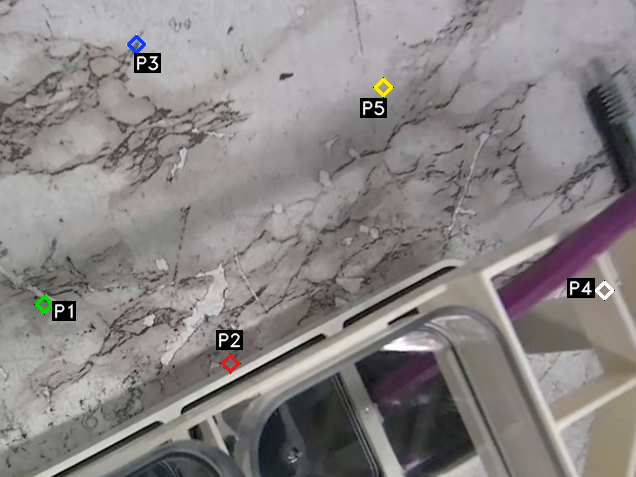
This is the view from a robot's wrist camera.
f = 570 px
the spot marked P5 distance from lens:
30 centimeters
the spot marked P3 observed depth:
26 centimeters
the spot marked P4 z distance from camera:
18 centimeters
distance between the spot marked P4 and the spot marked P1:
19 centimeters
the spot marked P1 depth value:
22 centimeters
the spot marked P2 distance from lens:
24 centimeters
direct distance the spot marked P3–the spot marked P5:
12 centimeters
